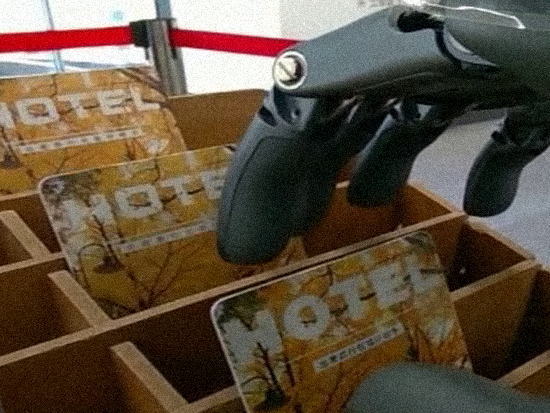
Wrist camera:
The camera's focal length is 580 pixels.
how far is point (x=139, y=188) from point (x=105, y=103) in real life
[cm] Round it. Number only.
5

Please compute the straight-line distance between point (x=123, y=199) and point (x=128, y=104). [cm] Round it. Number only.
5

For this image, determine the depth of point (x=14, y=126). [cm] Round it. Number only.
17

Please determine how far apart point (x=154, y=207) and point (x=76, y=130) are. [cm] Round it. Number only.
4

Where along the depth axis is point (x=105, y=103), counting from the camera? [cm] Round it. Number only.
18

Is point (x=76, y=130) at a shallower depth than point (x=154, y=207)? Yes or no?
No

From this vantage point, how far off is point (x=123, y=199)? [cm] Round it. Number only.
14

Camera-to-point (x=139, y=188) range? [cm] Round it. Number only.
14

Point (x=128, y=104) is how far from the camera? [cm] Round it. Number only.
18

